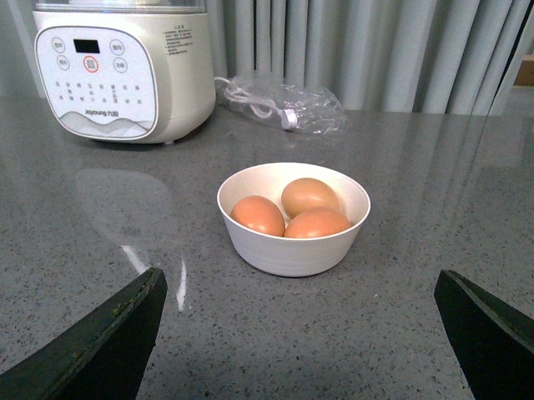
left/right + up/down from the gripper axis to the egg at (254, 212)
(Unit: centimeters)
Left 1.8 centimeters, down 6.1 centimeters
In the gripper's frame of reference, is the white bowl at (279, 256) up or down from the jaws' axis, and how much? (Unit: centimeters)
Down 7.5 centimeters
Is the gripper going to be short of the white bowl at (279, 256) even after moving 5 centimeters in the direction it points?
Yes
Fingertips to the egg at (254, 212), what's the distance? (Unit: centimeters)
15.2 centimeters
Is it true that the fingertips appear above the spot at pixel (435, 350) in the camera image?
Yes
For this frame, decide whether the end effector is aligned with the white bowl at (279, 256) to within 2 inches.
No
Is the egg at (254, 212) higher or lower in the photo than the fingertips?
Higher
